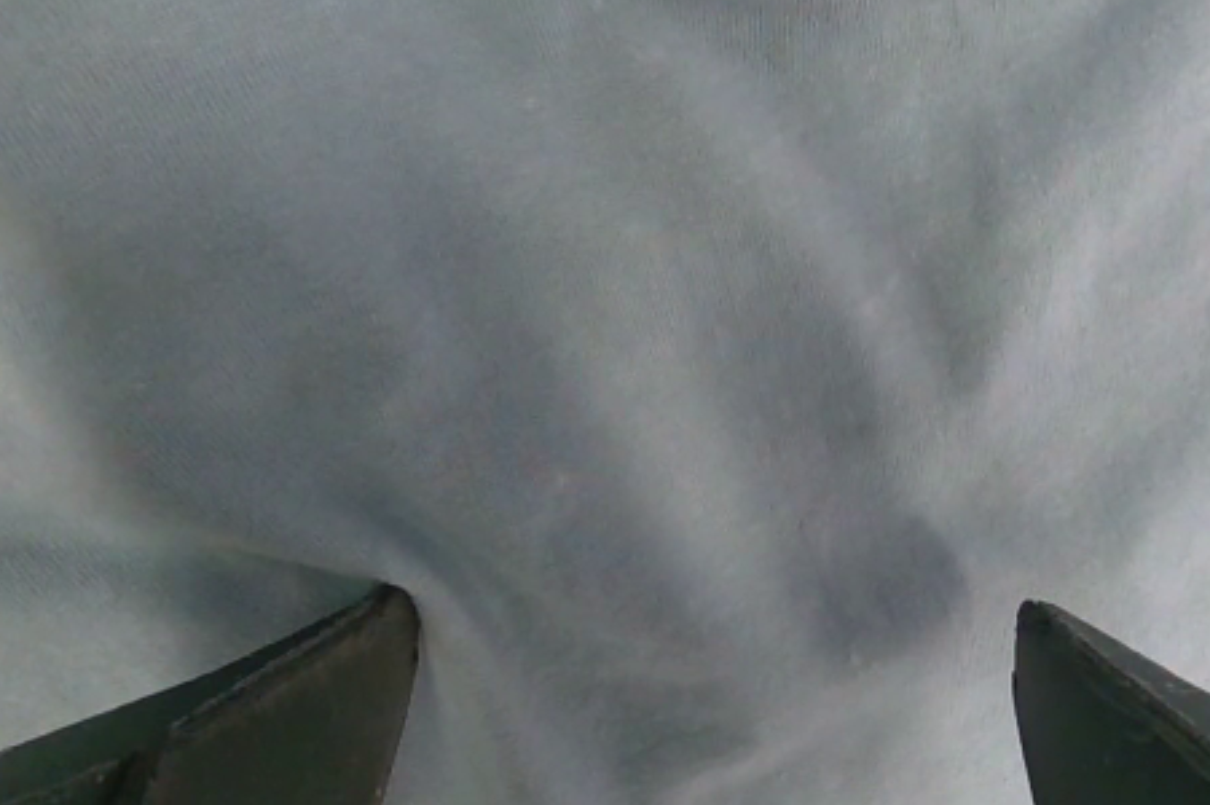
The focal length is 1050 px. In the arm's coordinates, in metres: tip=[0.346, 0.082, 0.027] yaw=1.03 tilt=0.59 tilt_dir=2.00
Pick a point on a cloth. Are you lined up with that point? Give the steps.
Cloth: at (728, 266)
Going straight down, the gripper lands at: (672, 565)
Error right in the image ≈ 0.008 m
Error up in the image ≈ 0.047 m
Image right, in the arm's axes = (cos(yaw), sin(yaw)) = (cos(1.03), sin(1.03)) = (0.515, 0.857)
Image up, in the arm's axes = (-sin(yaw), cos(yaw)) = (-0.857, 0.515)
Move = error right × image right + error up × image up = 0.008 × (0.515, 0.857) + 0.047 × (-0.857, 0.515) = (-0.036, 0.031) m
New position = tip + move = (0.346, 0.082) + (-0.036, 0.031) = (0.310, 0.113) m
Distance to move = √((-0.036)² + 0.031²) = 0.048 m
Lined up (within 0.02 m)? 0.048 ≥ 0.02, so no
